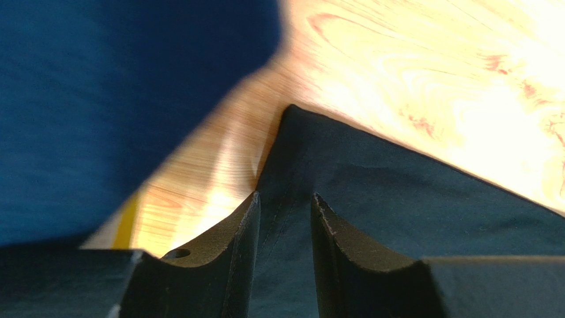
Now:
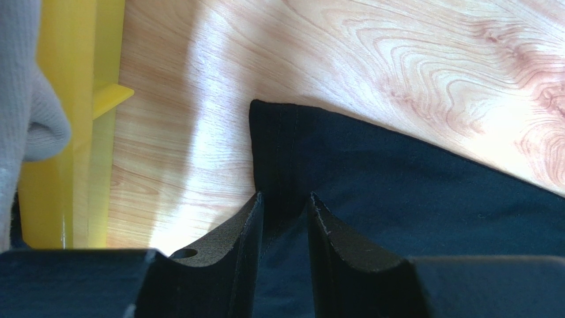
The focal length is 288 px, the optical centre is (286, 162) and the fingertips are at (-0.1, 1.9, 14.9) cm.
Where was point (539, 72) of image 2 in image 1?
[542, 102]
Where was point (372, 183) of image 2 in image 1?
[386, 197]
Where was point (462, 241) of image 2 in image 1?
[464, 251]
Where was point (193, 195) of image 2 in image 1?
[215, 208]
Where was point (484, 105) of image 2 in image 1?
[492, 130]
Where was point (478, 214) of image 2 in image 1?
[479, 226]
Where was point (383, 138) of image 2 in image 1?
[402, 156]
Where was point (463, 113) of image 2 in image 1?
[473, 136]
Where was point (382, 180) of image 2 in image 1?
[396, 195]
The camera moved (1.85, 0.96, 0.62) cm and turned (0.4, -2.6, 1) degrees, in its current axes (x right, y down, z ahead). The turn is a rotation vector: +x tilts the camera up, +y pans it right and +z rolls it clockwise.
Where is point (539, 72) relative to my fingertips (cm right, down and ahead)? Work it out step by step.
In image 1: (542, 102)
Lens distortion: small
Corrected for the turn = (542, 102) rotated by (-0.4, 2.6, -1) degrees = (565, 97)
Disparity in x = 565 - 539 = 26 px
Pixels from centre = 565 - 286 = 279 px
Depth = (focal length * move right - pixels from centre * move ahead) / disparity = (288 * 1.85 - 279 * 0.62) / 26 = (532.8 - 172.98) / 26 = 359.82 / 26 = 13.8 cm
Right of the camera ~ 12.3 cm
Down from the camera ~ -4.3 cm
Offset = (right, down, depth) - fingertips = (12.3, -4.3, 13.8) - (-0.1, 1.9, 14.9) = (12.4, -6.2, -1.1) cm
Is that point where the fingertips would close? no
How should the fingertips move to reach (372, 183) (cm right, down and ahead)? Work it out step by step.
In image 1: (386, 197)
Lens distortion: small
Corrected for the turn = (386, 197) rotated by (-0.4, 2.6, -1) degrees = (402, 198)
Disparity in x = 402 - 372 = 30 px
Pixels from centre = 402 - 286 = 116 px
Depth = (focal length * move right - pixels from centre * move ahead) / disparity = (288 * 1.85 - 116 * 0.62) / 30 = (532.8 - 71.92) / 30 = 460.88 / 30 = 15.4 cm
Right of the camera = (x - centre x) * depth / focal length = (372 - 286) * 15.4 / 288 = 4.6 cm
Down from the camera = (y - centre y) * depth / focal length = (183 - 162) * 15.4 / 288 = 1.1 cm
Offset = (right, down, depth) - fingertips = (4.6, 1.1, 15.4) - (-0.1, 1.9, 14.9) = (4.7, -0.8, 0.5) cm
Is that point where the fingertips would close? maybe
